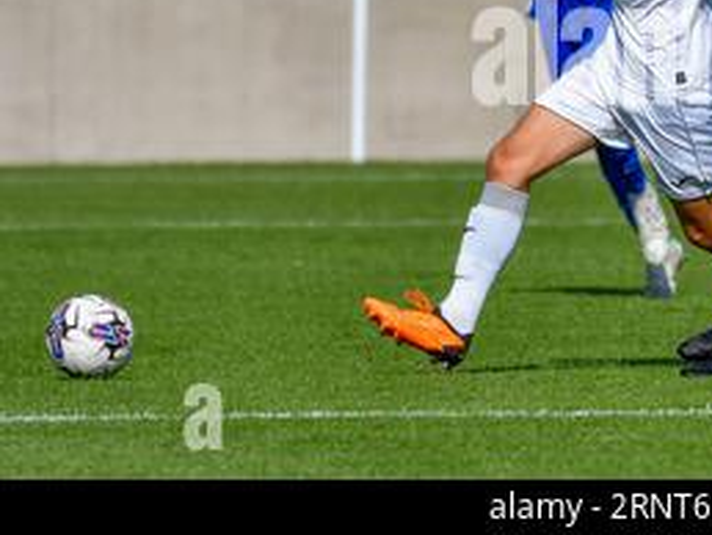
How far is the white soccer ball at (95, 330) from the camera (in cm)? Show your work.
Opposite edges: (45, 335), (134, 335)
Real size ~ 28.1 cm
Size in pixels = 134 - 45 = 89 px
Focal length ~ 3240 px
Distance = focal length * real size / size in pixels = 3240 * 28.1 / 89 = 1023.0 cm
